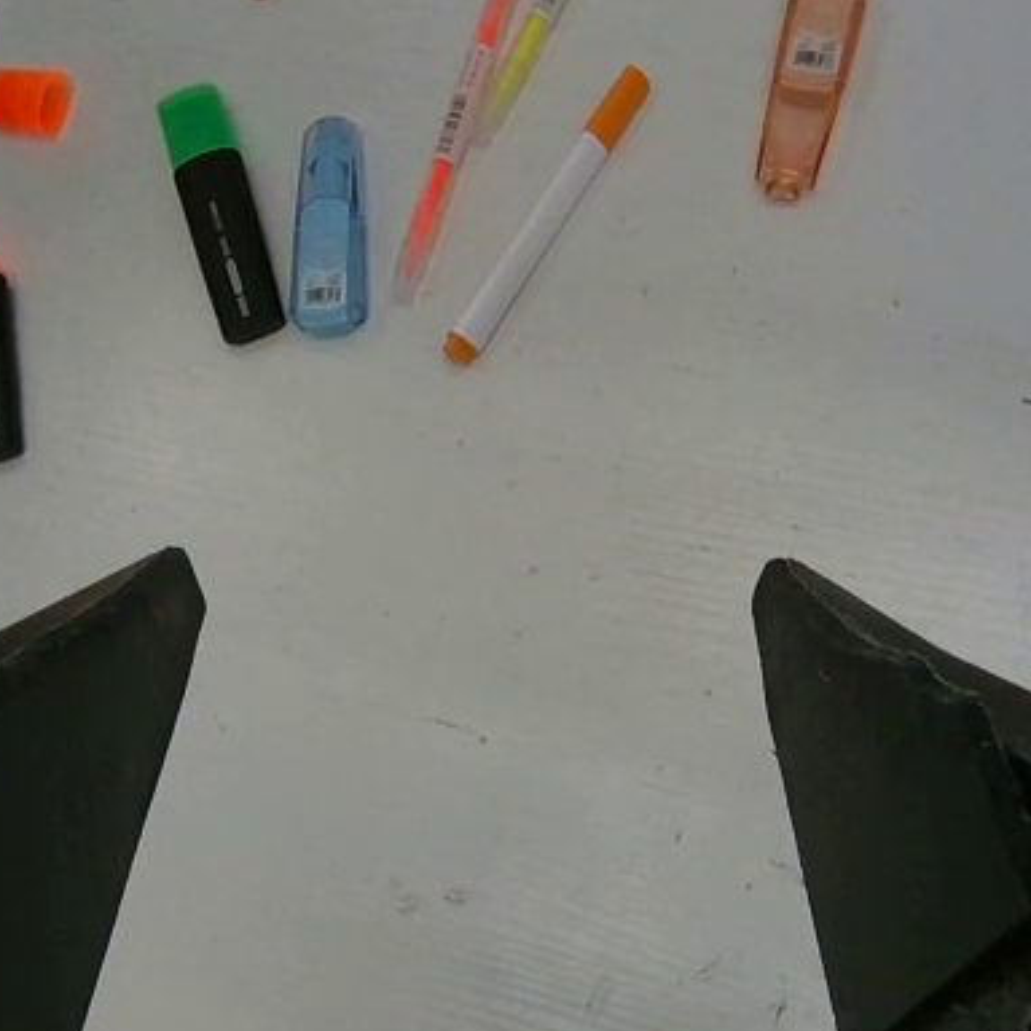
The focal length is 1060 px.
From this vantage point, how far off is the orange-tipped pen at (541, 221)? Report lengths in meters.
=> The orange-tipped pen at (541, 221) sits about 0.372 m away.
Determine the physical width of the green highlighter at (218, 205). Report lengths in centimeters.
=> That'd be about 2.8 cm.
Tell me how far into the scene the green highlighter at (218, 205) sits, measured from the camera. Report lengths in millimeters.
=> Around 389 mm.
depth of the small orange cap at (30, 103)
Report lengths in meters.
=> That's 0.424 m.
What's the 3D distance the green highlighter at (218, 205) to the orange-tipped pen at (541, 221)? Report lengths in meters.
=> Close to 0.121 m.
